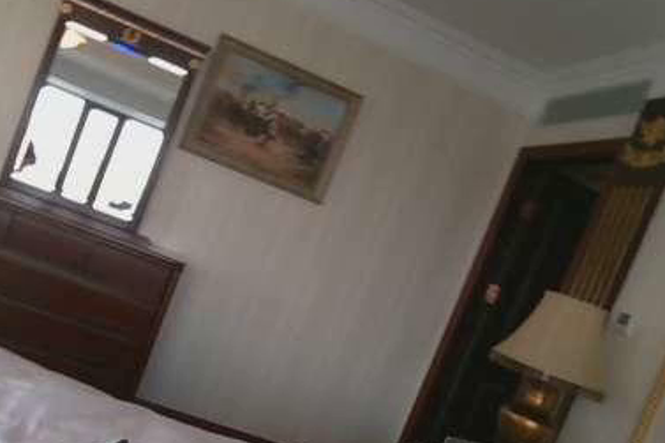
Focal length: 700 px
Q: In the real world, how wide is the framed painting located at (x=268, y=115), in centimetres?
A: 80.4 cm.
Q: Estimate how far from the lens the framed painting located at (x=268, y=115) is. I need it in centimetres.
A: 347.8 cm.
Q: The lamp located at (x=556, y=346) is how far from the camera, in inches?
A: 97.1 in.
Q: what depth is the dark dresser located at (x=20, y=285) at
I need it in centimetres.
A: 293.9 cm.
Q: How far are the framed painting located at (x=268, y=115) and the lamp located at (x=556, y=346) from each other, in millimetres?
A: 1783 mm.
